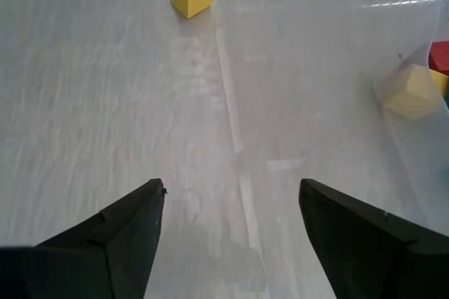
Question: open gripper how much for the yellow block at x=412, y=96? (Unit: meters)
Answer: around 0.039 meters

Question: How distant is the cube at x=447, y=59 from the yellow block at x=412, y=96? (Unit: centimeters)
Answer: around 5.0 centimeters

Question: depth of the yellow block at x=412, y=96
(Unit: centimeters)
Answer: around 21.8 centimeters

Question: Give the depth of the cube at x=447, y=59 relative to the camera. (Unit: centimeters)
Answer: around 22.7 centimeters

